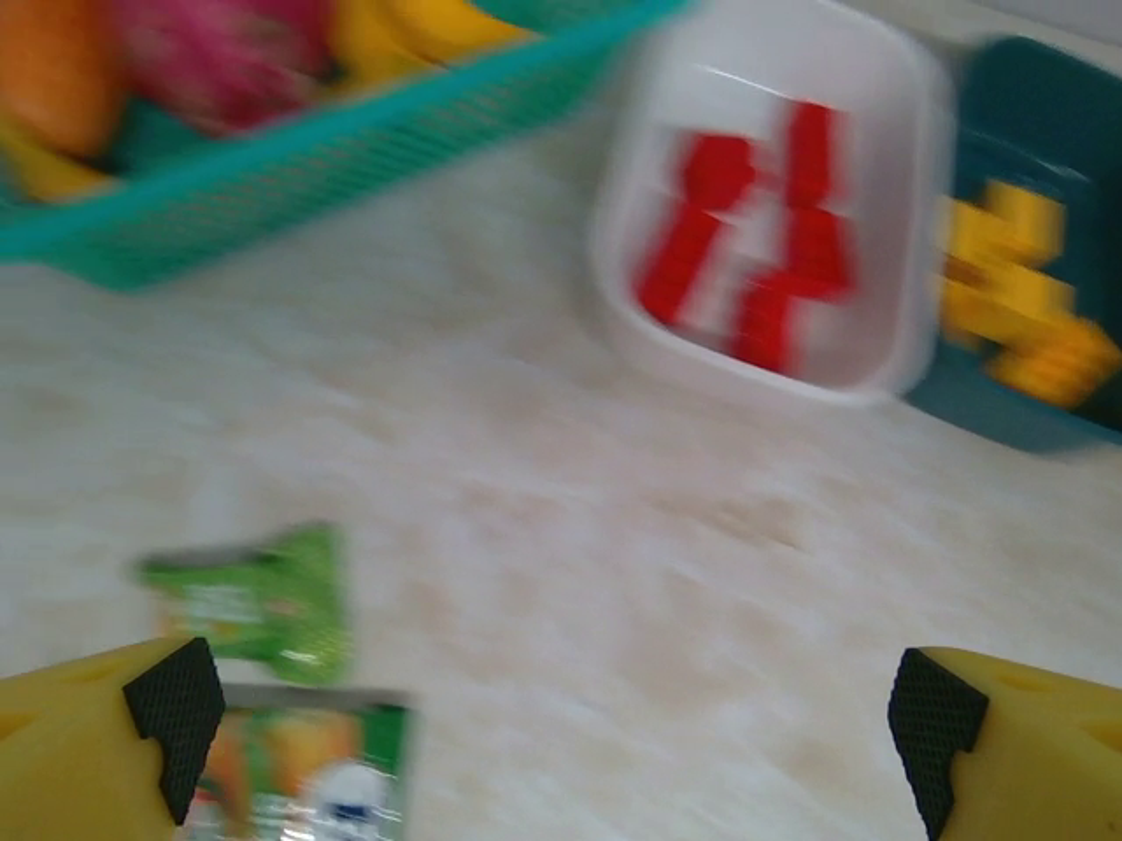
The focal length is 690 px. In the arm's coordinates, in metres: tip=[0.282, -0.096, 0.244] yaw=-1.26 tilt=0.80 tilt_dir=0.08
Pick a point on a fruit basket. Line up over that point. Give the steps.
Fruit basket: at (197, 200)
Spot straight below the gripper: (434, 659)
Error right in the picture: about -0.107 m
Error up in the picture: about 0.169 m
Picture right, in the arm's axes = (cos(yaw), sin(yaw)) = (cos(-1.26), sin(-1.26)) = (0.306, -0.952)
Picture up, in the arm's axes = (-sin(yaw), cos(yaw)) = (0.952, 0.306)
Move = error right * picture right + error up * picture up = -0.107 * (0.306, -0.952) + 0.169 * (0.952, 0.306) = (0.128, 0.154) m
New position = tip + move = (0.282, -0.096) + (0.128, 0.154) = (0.410, 0.058) m
Length of the move = sqrt(0.128^2 + 0.154^2) = 0.200 m
Lined up before moving (within 0.02 m)? 0.200 >= 0.02, so no
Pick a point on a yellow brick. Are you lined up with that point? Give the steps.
Yellow brick: at (1029, 235)
Spot straight below the gripper: (434, 659)
Error right in the picture: about 0.333 m
Error up in the picture: about 0.240 m
Picture right, in the arm's axes = (cos(yaw), sin(yaw)) = (cos(-1.26), sin(-1.26)) = (0.306, -0.952)
Picture up, in the arm's axes = (-sin(yaw), cos(yaw)) = (0.952, 0.306)
Move = error right * picture right + error up * picture up = 0.333 * (0.306, -0.952) + 0.240 * (0.952, 0.306) = (0.330, -0.244) m
New position = tip + move = (0.282, -0.096) + (0.330, -0.244) = (0.612, -0.340) m
Length of the move = sqrt(0.330^2 + (-0.244)^2) = 0.410 m
Lined up (within 0.02 m)? 0.410 >= 0.02, so no
